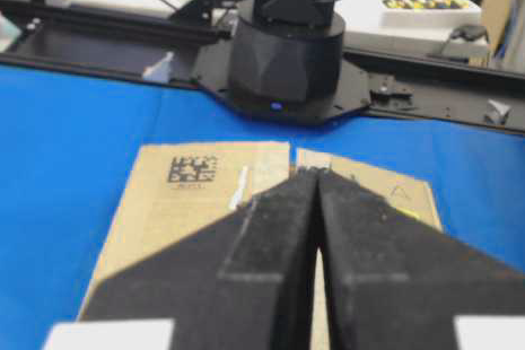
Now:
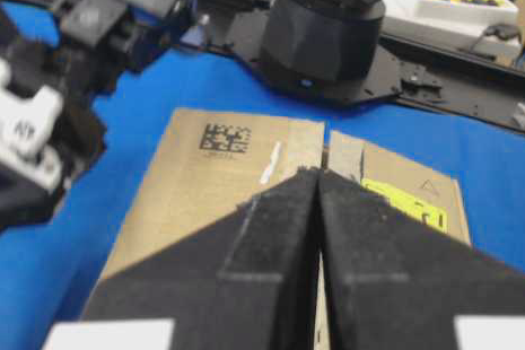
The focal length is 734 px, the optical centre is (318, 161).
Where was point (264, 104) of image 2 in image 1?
[232, 131]
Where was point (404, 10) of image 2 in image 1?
[369, 23]
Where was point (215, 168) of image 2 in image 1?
[183, 200]
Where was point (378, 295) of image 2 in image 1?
on the gripper
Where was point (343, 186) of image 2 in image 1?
on the gripper
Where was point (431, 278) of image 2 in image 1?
on the gripper
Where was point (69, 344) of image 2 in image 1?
on the gripper
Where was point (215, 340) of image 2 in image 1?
on the gripper
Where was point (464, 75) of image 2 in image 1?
[433, 79]
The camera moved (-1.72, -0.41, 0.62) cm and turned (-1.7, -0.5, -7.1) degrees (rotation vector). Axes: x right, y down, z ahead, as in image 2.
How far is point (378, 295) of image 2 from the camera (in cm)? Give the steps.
In image 1: it moves with the camera, so can't triangulate
Depth by eye: about 8.9 cm
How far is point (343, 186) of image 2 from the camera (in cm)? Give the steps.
In image 1: it moves with the camera, so can't triangulate
Depth by eye: about 14.5 cm
